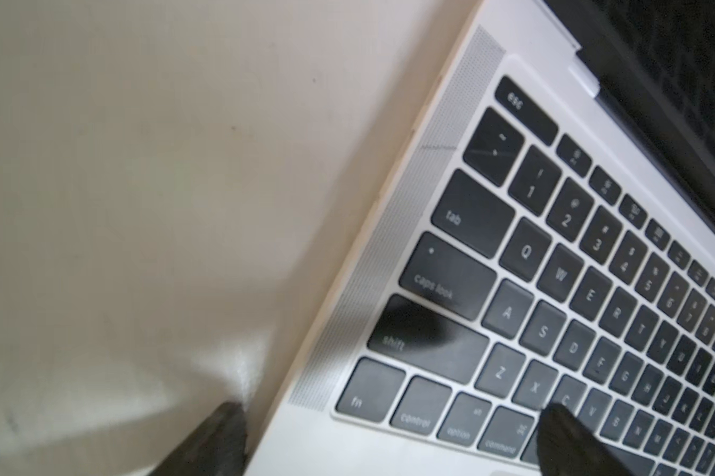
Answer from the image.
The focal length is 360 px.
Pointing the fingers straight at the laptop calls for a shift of 6.9 cm to the right and 1.8 cm up.
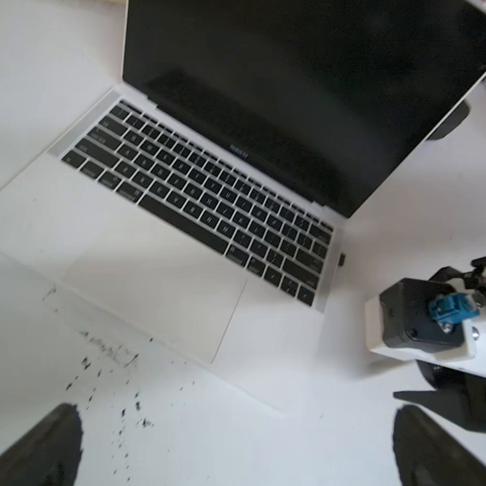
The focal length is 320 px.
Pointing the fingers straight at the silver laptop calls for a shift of 5.3 cm to the right and 8.9 cm up.
